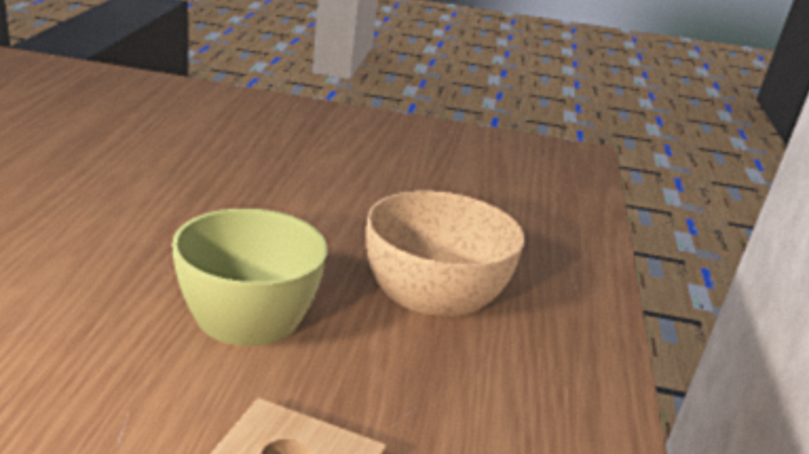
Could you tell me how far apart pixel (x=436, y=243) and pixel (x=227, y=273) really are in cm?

About 23.7 centimetres.

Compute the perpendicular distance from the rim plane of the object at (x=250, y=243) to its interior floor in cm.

About 7.4 centimetres.

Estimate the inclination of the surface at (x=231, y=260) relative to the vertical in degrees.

About 18°.

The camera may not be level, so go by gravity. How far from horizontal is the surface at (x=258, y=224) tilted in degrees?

About 84°.

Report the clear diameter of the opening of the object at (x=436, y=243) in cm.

About 14.9 centimetres.

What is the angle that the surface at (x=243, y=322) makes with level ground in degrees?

About 73°.

